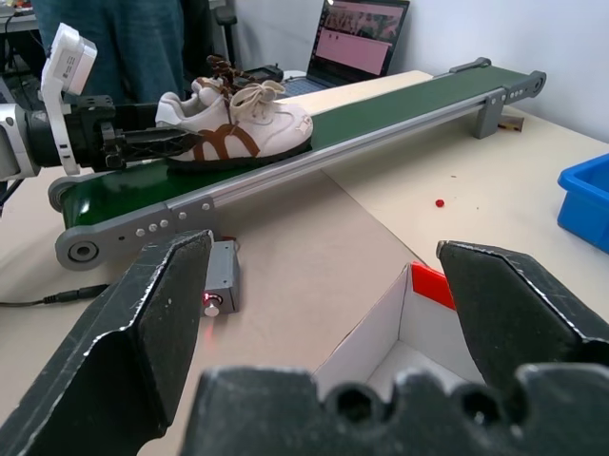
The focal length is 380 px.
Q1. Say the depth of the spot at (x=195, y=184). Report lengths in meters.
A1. 0.362

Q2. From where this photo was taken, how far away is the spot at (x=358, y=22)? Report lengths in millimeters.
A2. 931

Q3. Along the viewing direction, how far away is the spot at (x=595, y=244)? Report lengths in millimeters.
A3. 368

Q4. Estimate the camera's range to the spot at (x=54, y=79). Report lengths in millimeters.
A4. 288

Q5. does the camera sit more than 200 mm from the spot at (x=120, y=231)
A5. yes

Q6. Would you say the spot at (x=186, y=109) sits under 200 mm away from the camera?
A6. no

